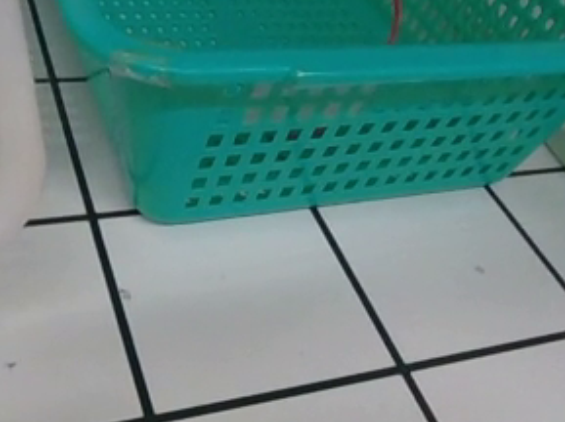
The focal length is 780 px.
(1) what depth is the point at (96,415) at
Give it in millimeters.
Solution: The depth is 256mm.
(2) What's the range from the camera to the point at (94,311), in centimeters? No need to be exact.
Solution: The point at (94,311) sits about 29cm away.
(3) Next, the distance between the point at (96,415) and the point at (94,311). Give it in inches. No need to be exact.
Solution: Just about 2in.
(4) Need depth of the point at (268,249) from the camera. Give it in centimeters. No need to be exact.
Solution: Roughly 33cm from the viewpoint.
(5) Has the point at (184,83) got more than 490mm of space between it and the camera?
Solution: no
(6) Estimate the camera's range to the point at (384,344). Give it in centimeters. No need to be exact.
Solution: Around 31cm.
